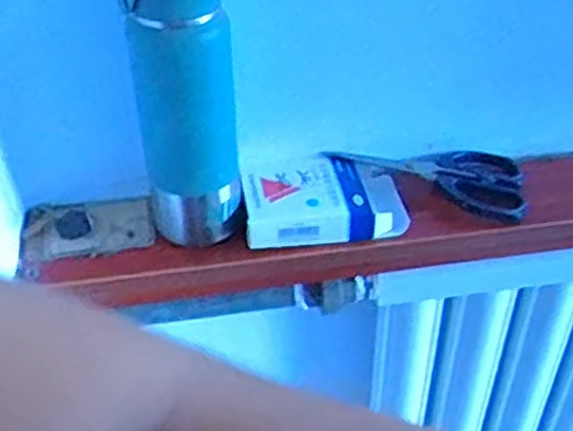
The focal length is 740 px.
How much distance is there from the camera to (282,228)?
0.655 meters

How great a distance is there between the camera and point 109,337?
260mm

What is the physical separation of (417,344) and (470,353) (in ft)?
0.253

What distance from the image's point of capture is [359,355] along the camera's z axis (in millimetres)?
837

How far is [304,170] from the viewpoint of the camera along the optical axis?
709 millimetres

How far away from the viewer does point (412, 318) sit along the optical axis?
2.713 ft

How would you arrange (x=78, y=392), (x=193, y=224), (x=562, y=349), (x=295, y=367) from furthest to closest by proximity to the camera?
(x=562, y=349) → (x=295, y=367) → (x=193, y=224) → (x=78, y=392)

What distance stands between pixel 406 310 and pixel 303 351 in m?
0.124

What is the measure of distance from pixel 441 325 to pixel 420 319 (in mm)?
35

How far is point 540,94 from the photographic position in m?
0.835

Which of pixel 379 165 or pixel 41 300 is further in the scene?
pixel 379 165

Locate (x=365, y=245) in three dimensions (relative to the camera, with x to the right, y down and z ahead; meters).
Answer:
(0.071, 0.027, 0.670)

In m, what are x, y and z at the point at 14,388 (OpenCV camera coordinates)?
(-0.086, 0.055, 0.242)

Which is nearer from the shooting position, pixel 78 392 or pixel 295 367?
pixel 78 392

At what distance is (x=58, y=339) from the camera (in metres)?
0.252

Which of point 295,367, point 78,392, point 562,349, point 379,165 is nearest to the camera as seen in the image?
point 78,392

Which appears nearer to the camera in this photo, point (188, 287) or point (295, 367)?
point (188, 287)

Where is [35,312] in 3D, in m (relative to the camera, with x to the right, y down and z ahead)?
(-0.084, 0.032, 0.255)

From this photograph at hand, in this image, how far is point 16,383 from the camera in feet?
0.795

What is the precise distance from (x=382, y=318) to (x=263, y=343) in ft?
0.440

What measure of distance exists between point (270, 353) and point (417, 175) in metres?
0.265

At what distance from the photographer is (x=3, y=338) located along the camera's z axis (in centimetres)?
24.5

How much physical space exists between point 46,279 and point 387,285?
1.081 ft
